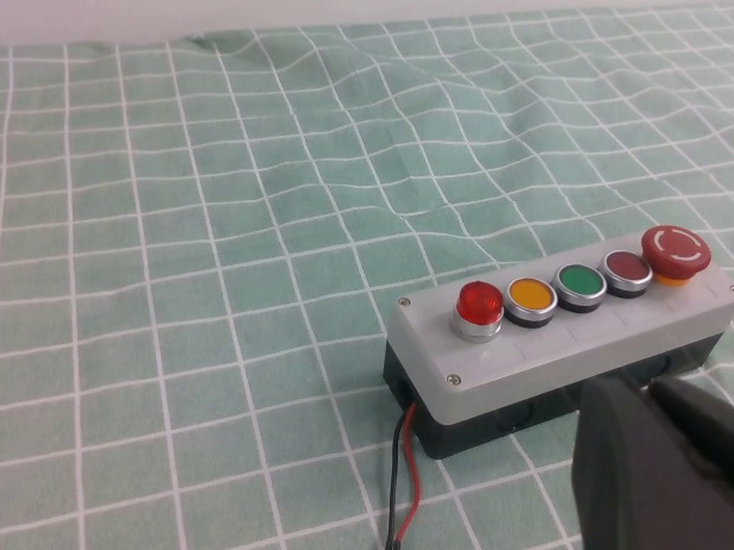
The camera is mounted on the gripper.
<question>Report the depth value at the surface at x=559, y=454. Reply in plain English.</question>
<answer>From the lens, the surface at x=559, y=454 is about 41.1 centimetres away.</answer>
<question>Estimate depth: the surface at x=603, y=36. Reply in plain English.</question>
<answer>The scene depth at the surface at x=603, y=36 is 79.3 centimetres.</answer>
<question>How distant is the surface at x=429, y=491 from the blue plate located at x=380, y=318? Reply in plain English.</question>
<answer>There isn't a blue plate in this view.</answer>
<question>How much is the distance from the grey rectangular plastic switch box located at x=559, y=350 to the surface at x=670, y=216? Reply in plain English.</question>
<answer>The distance separating the grey rectangular plastic switch box located at x=559, y=350 and the surface at x=670, y=216 is roughly 24.8 centimetres.</answer>
